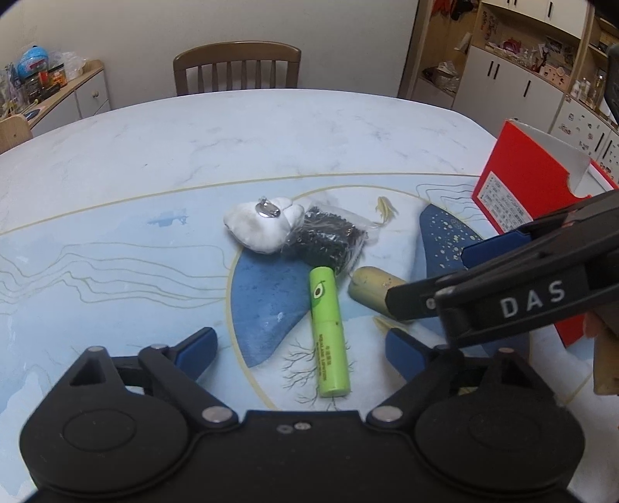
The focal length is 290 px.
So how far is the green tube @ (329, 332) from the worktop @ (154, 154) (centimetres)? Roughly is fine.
Close to 29 centimetres.
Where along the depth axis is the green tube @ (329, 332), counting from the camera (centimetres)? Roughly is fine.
Around 16 centimetres.
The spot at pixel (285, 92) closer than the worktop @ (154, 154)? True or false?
False
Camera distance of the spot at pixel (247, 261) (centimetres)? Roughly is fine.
Somewhere near 20 centimetres.
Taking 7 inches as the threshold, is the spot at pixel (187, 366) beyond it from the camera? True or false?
False
